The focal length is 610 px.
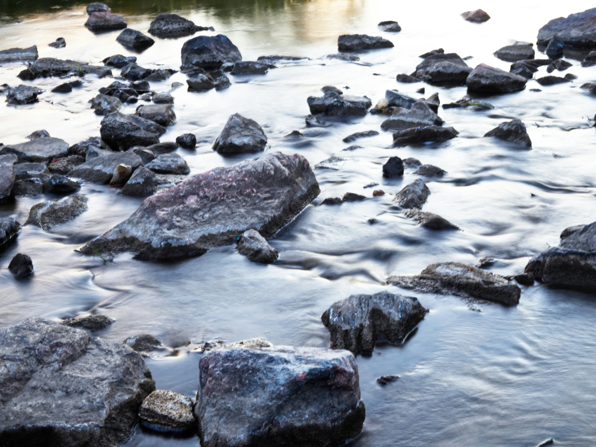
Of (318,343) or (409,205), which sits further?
(409,205)

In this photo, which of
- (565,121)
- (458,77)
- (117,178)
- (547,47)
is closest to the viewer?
(117,178)

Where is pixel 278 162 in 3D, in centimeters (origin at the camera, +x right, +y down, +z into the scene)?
(-17, -54, 535)

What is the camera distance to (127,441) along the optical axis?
109 inches

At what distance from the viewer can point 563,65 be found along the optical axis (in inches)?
416

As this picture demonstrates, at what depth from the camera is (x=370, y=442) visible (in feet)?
8.94

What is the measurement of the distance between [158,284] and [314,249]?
1.22 meters

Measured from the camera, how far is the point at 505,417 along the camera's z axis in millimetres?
2816

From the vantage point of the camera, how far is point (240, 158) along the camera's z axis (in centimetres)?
701

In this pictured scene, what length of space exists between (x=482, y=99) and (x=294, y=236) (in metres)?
5.28

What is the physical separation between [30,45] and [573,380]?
16003 mm

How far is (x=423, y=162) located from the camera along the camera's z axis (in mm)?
6431

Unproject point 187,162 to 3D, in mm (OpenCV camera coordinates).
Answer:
(-1261, -692, 6933)

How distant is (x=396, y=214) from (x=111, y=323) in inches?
100

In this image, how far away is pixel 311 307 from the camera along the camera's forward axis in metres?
3.87

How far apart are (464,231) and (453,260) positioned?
542 mm

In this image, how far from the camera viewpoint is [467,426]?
110 inches

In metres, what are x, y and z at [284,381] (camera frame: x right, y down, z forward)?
(-0.06, 0.69, 2.66)

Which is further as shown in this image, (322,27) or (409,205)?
(322,27)

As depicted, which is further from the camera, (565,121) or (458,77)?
(458,77)

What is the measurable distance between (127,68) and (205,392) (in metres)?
10.2

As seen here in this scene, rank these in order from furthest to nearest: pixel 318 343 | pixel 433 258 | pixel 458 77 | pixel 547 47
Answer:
pixel 547 47
pixel 458 77
pixel 433 258
pixel 318 343

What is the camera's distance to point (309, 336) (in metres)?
3.54
